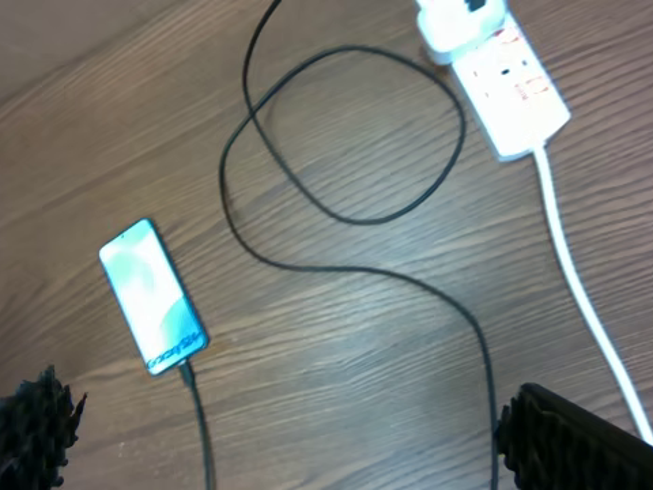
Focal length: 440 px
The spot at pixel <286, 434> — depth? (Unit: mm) 420 millimetres
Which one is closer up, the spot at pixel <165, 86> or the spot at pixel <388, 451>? The spot at pixel <388, 451>
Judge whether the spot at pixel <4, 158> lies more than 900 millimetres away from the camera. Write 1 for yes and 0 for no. 0
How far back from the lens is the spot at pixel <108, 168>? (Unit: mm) 501 millimetres
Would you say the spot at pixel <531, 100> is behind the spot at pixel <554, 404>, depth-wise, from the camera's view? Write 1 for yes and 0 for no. 1
